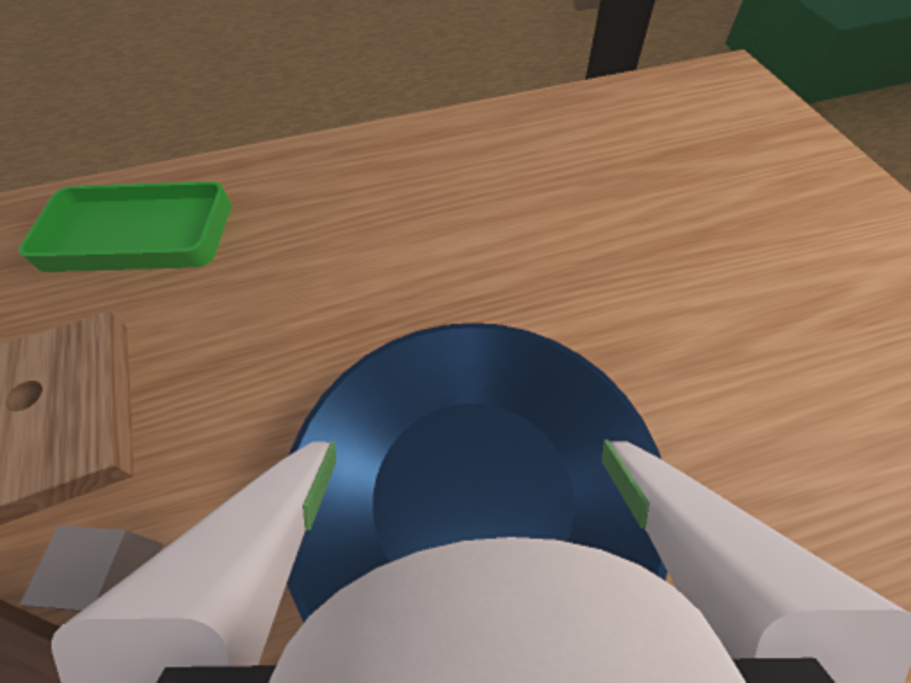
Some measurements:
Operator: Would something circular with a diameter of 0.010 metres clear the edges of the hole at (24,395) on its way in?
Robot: Yes
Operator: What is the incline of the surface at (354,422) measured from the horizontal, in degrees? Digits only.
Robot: 33
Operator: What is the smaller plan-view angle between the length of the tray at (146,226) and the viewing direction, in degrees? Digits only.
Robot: 88
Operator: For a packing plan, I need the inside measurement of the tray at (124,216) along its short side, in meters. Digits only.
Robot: 0.054
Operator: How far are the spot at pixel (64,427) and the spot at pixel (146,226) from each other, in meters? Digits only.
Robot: 0.139
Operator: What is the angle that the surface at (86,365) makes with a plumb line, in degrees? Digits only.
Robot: 90
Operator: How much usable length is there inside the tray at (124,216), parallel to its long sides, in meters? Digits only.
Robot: 0.101
